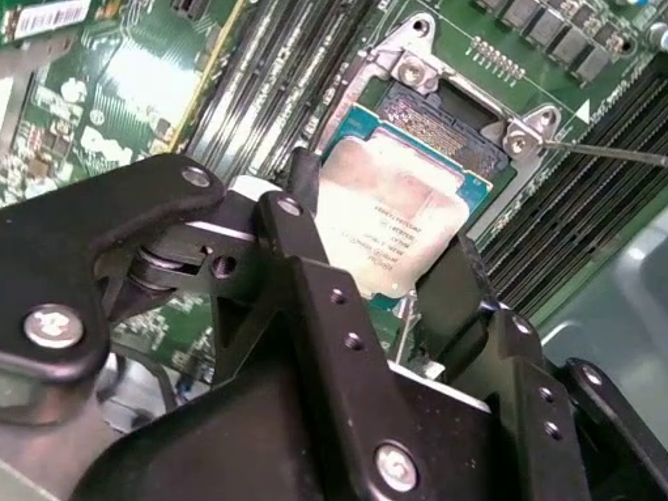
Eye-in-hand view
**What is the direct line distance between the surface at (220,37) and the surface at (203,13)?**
0.009 m

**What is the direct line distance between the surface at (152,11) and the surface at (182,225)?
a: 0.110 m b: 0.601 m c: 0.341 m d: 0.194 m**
a

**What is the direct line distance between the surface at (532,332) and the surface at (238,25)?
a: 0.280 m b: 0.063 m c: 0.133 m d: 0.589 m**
c

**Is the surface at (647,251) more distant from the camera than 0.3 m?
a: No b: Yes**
a

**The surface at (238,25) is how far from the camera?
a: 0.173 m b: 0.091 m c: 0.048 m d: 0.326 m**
a

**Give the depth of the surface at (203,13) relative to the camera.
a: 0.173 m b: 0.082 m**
a

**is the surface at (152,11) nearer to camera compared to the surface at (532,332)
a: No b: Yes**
a

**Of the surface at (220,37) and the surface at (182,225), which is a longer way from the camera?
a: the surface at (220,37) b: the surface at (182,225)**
a

